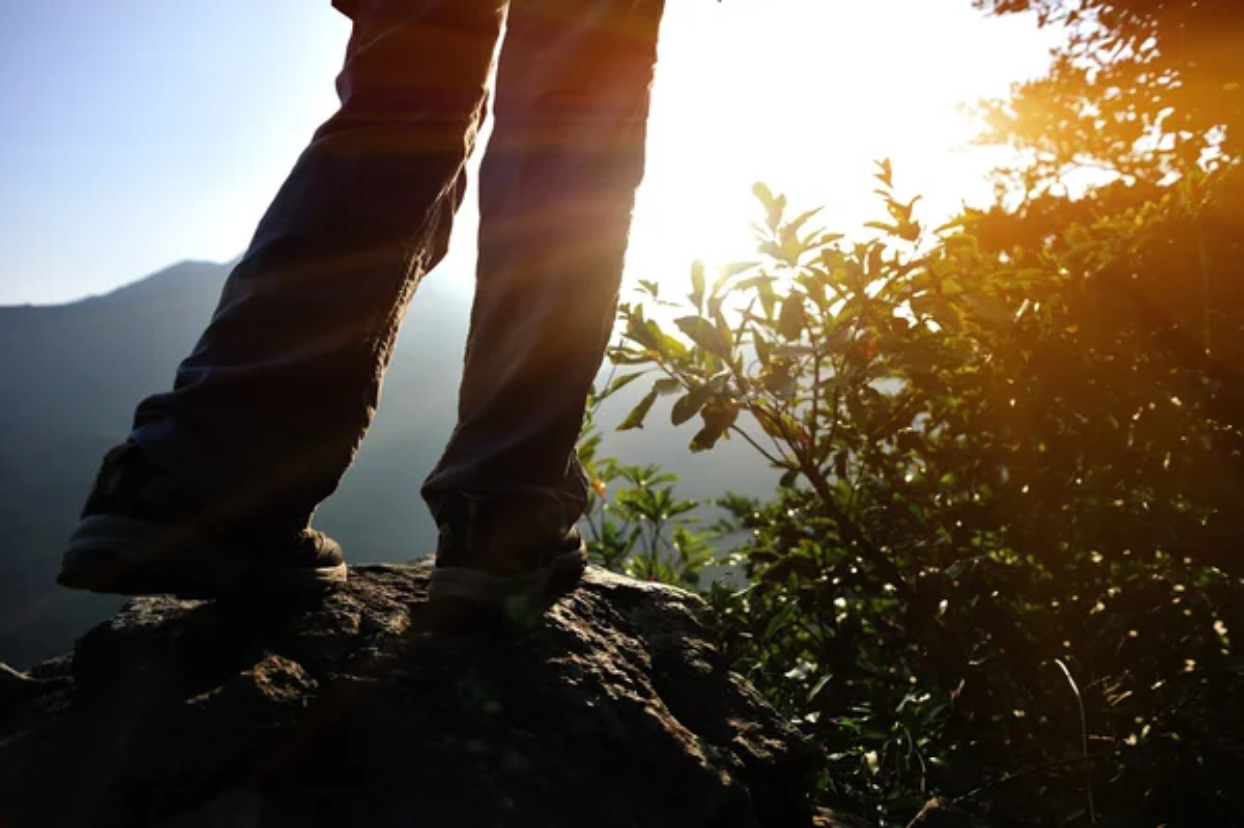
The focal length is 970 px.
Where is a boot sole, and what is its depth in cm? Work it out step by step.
Location: (177, 565)
Edges: (65, 553), (343, 584)
Size in the image = √((343 - 65)² + (584 - 553)²) = 280 px
Actual size ≈ 27.8 cm
Distance from the camera = focal length · actual size / size in the image = 970 · 27.8 / 280 = 96.3 cm
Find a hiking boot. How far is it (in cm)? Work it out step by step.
Location: (185, 544)
Edges: (81, 521), (345, 577)
Size in the image = √((345 - 81)² + (577 - 521)²) = 270 px
Actual size ≈ 27.2 cm
Distance from the camera = focal length · actual size / size in the image = 970 · 27.2 / 270 = 97.7 cm
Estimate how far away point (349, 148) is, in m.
1.103
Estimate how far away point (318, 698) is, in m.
0.960
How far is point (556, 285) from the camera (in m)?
1.197
